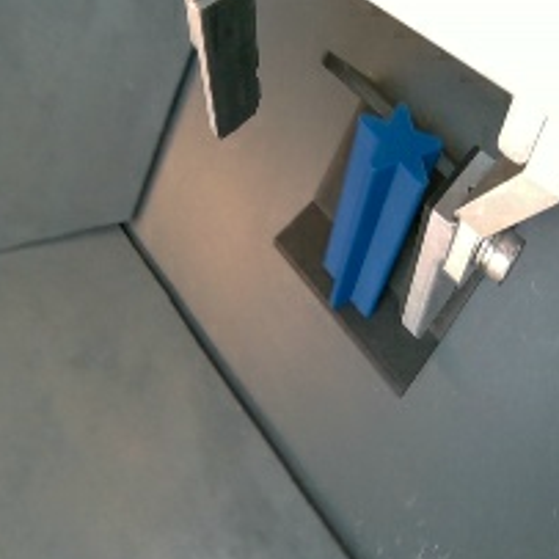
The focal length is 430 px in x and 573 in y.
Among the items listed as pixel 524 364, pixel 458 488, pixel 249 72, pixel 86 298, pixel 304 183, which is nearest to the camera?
pixel 249 72

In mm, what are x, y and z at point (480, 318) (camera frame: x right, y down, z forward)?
(131, 19, 273)

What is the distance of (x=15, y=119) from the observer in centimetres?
39.0

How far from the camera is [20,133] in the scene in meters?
0.396

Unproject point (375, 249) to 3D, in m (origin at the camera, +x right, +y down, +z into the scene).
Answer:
(0.056, -0.013, 0.245)

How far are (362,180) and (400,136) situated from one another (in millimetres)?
28

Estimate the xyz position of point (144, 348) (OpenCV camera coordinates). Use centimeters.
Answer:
(-12.3, 4.7, 39.9)

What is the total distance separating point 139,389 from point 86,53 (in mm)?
221

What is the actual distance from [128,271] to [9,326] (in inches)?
4.44

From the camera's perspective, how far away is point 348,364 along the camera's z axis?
32.7cm

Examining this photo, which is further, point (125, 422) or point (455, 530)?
point (125, 422)

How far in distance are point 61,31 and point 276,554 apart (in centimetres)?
36.4

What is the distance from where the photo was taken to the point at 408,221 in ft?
0.716

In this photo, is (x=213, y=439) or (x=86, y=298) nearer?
(x=213, y=439)

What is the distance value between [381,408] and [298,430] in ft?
0.250

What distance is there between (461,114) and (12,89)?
367 millimetres

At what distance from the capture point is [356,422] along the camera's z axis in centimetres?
32.8

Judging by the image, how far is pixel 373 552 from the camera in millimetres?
330

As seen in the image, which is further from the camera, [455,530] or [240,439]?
[240,439]

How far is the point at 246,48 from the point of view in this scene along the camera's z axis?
14.5 cm

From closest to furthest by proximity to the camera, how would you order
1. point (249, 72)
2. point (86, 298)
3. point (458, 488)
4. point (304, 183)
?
point (249, 72)
point (458, 488)
point (304, 183)
point (86, 298)

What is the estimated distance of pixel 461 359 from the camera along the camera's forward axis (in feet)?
0.924

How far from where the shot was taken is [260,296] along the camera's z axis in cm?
36.6
